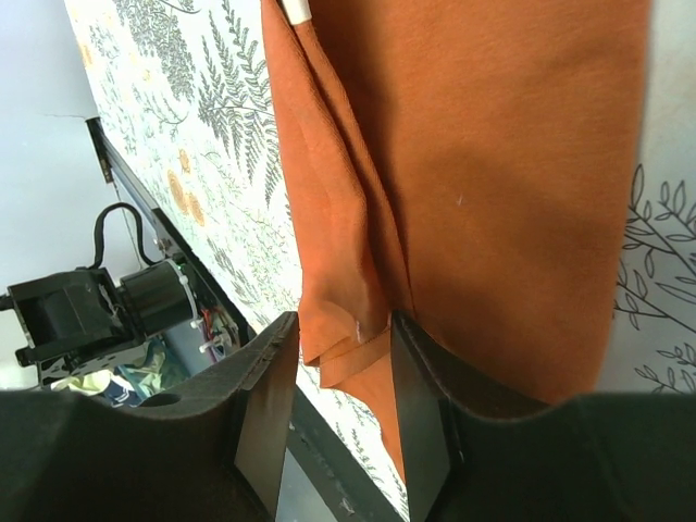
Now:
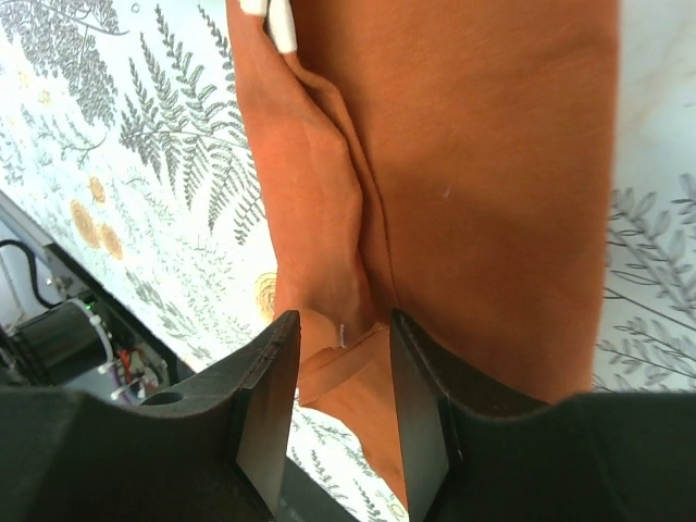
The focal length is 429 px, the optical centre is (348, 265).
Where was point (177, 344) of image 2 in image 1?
[246, 310]
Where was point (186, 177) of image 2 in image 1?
[247, 152]
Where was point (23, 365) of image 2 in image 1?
[124, 313]
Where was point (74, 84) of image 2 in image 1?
[165, 62]
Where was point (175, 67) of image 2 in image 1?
[236, 43]
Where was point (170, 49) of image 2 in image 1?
[231, 25]
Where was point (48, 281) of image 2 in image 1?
[155, 241]
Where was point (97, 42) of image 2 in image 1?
[179, 22]
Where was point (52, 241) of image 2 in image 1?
[157, 206]
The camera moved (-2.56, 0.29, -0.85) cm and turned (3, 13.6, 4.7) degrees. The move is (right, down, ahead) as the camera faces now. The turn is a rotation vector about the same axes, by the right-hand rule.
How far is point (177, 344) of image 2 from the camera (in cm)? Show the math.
Match in image 1: (246, 310)
Lens distortion: small
With the camera's turn undone = (246, 310) rotated by (-3, -13.6, -4.7) degrees = (134, 352)
Disparity in x = 134 - 177 = -43 px
Pixels from centre = 134 - 348 = -214 px
Depth = (focal length * move right - pixels from centre * move ahead) / disparity = (429 * (-2.56) - (-214) * (-0.85)) / (-43) = (-1098.24 - 181.9) / (-43) = -1280.14 / (-43) = 29.8 cm
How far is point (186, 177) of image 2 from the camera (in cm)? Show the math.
Match in image 1: (247, 152)
Lens distortion: small
With the camera's turn undone = (247, 152) rotated by (-3, -13.6, -4.7) degrees = (124, 180)
Disparity in x = 124 - 186 = -62 px
Pixels from centre = 124 - 348 = -224 px
Depth = (focal length * move right - pixels from centre * move ahead) / disparity = (429 * (-2.56) - (-224) * (-0.85)) / (-62) = (-1098.24 - 190.4) / (-62) = -1288.64 / (-62) = 20.8 cm
